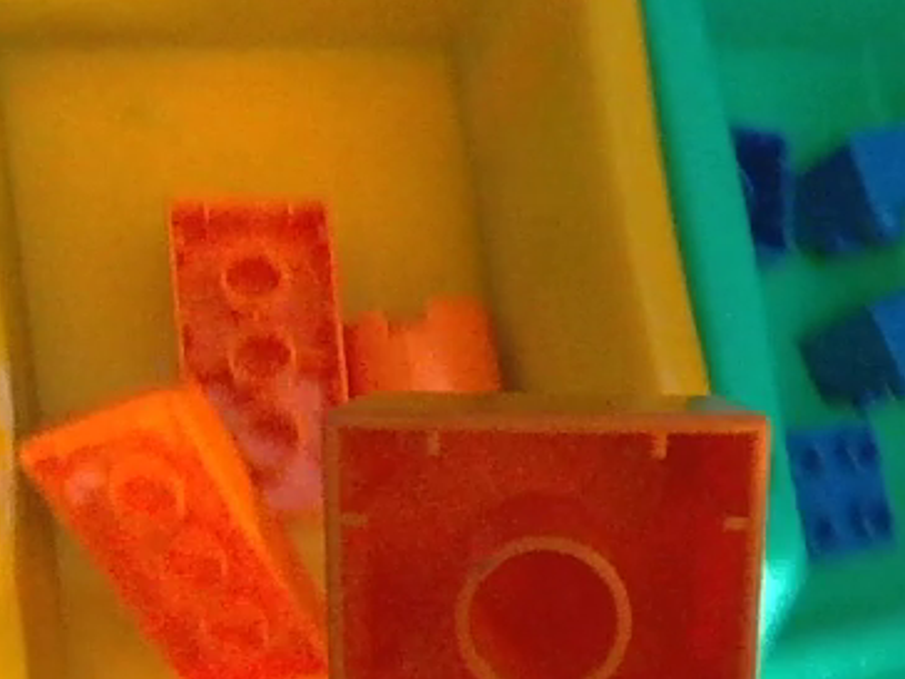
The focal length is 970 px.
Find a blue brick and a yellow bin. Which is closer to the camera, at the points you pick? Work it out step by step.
Blue brick: at (893, 172), depth ≈ 22.8 cm
Yellow bin: at (43, 53), depth ≈ 20.1 cm
Depths: 20.1 < 22.8
Closer to the camera: yellow bin
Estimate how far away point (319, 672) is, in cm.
18.0
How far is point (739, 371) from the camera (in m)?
0.157
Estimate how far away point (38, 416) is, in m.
0.189
